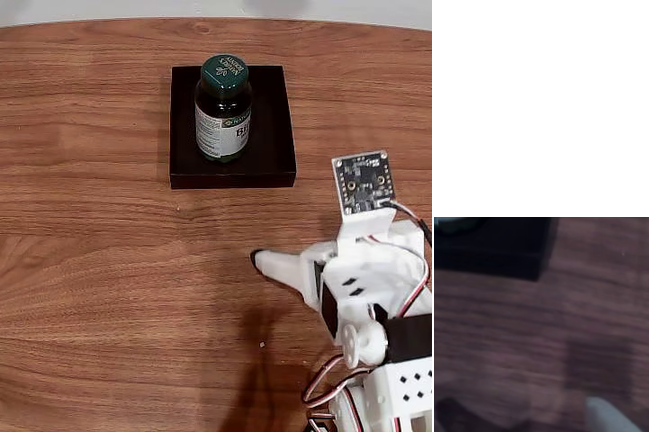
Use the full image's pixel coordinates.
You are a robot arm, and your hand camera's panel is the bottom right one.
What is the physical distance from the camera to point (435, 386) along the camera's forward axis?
19.4cm

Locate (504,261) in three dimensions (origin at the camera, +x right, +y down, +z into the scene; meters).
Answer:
(-0.029, -0.048, 0.213)

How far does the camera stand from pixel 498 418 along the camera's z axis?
187mm

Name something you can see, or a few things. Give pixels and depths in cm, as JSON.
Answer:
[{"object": "box", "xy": [514, 235], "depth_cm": 24.3}]

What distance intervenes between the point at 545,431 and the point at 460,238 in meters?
0.179

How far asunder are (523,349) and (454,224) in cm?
12.6

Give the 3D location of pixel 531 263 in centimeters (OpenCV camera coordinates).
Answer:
(-0.8, -4.6, 21.1)

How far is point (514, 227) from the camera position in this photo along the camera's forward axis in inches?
9.69

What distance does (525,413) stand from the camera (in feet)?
0.620

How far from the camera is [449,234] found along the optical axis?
9.38 inches

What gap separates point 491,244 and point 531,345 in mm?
98

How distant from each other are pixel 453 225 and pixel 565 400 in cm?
17.4

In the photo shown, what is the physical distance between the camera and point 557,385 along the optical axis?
197 mm

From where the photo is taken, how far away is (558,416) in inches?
7.42

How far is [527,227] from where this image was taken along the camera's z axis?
24.7cm
